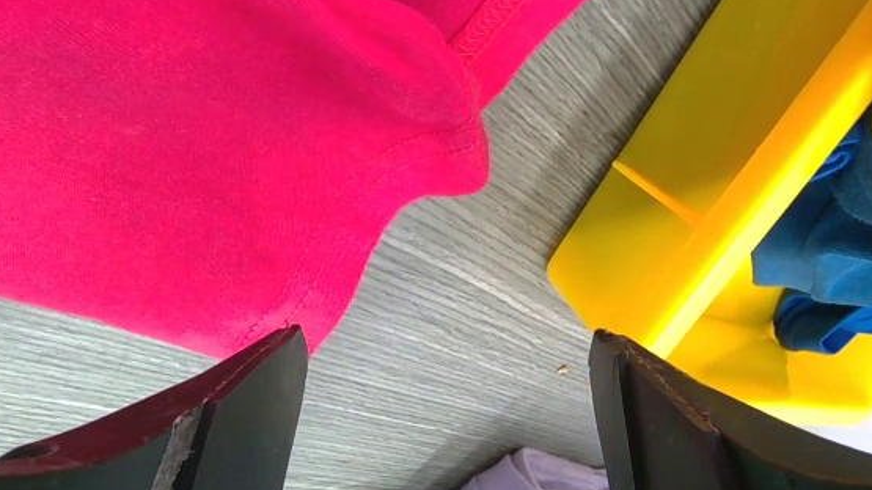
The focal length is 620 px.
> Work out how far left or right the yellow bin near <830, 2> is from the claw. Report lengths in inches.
right 3.8 inches
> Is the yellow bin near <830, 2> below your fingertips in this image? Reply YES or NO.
NO
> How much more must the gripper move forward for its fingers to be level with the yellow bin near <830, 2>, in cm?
7.2 centimeters
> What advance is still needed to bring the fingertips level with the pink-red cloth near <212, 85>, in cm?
3.4 centimeters
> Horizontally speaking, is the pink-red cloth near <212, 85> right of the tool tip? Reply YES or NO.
NO
